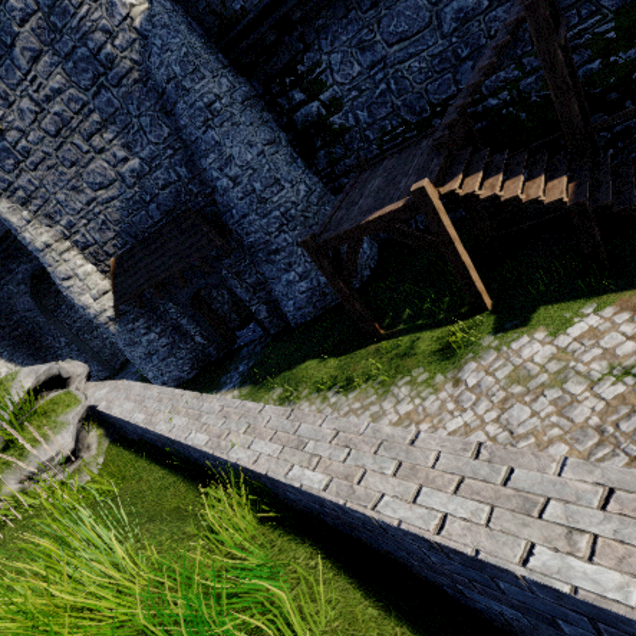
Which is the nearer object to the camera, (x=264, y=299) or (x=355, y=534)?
(x=355, y=534)

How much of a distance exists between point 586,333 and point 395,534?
7246 mm

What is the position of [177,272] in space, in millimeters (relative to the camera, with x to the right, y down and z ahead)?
(-4683, -1462, 15993)

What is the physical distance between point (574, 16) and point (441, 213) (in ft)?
19.7

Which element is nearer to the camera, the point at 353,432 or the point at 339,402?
the point at 353,432

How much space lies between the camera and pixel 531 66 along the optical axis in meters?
11.6

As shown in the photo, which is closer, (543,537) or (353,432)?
(543,537)

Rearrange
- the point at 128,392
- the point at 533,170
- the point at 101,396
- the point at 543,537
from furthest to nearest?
1. the point at 533,170
2. the point at 101,396
3. the point at 128,392
4. the point at 543,537

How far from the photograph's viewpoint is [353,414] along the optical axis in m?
10.5

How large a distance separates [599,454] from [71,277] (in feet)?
60.0

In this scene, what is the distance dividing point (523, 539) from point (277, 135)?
14.1m

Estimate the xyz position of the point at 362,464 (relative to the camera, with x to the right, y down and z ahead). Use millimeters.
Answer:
(238, 783, 2366)

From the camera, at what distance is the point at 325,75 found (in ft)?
44.9

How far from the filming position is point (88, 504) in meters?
4.24

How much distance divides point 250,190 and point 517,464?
12.9 m

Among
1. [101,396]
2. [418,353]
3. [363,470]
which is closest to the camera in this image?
[363,470]

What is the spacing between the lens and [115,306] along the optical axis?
17760 mm

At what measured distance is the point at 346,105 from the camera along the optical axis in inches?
550

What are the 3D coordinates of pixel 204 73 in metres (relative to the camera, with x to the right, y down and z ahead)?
(-2.92, -6.31, 12.98)

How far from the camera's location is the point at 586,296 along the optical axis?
847 cm

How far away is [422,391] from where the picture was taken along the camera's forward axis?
9.56 meters

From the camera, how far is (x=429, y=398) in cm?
926

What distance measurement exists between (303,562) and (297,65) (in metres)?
14.0
